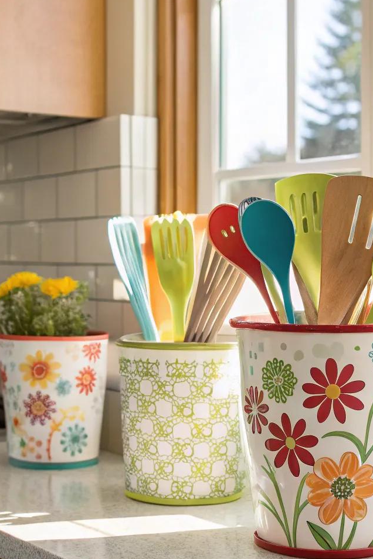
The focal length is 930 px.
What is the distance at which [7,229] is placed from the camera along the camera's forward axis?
2.23 metres

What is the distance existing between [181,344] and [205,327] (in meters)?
0.08

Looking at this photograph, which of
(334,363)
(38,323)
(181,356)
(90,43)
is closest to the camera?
(334,363)

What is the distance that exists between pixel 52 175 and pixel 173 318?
0.73m

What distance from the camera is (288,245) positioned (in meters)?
1.10

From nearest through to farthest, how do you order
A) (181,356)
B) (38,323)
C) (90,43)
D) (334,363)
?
(334,363) → (181,356) → (38,323) → (90,43)

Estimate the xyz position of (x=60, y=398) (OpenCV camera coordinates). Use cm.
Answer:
(-22, 20, 159)

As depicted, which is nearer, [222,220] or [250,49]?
[222,220]

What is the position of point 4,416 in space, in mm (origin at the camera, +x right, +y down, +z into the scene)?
(-388, 293, 1964)

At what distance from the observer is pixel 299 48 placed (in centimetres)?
167

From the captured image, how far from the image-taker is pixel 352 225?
1066 millimetres

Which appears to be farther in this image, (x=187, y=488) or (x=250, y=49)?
(x=250, y=49)

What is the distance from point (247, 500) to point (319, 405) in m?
0.39

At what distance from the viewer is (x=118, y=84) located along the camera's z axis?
1.90 meters

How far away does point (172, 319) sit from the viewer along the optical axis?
1.46 metres

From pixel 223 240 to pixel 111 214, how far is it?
72 cm

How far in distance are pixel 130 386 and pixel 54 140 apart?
85 centimetres

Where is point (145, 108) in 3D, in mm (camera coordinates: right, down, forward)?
(-83, -346, 1884)

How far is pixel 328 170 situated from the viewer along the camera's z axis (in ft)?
5.20

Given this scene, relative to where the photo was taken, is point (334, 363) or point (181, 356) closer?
point (334, 363)

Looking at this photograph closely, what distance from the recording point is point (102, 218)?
6.22 ft

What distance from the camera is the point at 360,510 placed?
42.2 inches

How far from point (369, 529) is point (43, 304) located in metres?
0.78
